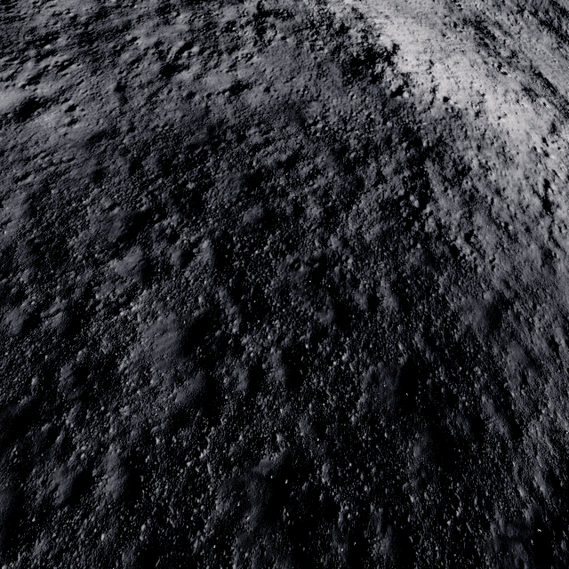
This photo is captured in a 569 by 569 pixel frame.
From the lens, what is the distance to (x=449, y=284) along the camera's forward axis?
9508 mm

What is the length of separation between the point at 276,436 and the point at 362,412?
7.32 feet

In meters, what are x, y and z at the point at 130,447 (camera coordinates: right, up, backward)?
(-3.41, -3.60, -6.29)

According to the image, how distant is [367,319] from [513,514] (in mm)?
5394

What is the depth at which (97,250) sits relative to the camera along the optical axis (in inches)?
328

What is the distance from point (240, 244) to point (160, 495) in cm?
665

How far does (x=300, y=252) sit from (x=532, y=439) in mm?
7999

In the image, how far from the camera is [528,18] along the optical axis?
36.1 meters

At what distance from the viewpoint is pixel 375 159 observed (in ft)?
39.9

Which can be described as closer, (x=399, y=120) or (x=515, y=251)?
(x=515, y=251)

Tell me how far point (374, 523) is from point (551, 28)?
191ft

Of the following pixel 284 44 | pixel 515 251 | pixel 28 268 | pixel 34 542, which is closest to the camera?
pixel 34 542

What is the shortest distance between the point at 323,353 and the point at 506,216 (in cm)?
1036

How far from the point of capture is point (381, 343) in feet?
26.7

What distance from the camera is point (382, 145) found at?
42.0 ft

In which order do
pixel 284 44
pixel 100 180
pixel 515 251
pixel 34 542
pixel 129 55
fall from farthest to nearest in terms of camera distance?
pixel 284 44 → pixel 129 55 → pixel 515 251 → pixel 100 180 → pixel 34 542

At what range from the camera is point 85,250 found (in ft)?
27.1

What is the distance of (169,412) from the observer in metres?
6.68

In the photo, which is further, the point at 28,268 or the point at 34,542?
the point at 28,268

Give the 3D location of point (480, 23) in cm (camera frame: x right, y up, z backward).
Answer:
(2126, 2830, -3086)

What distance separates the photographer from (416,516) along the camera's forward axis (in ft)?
20.6

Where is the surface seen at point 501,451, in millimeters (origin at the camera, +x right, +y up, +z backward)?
(5447, -4177, -7129)

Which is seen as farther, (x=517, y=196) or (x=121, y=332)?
(x=517, y=196)
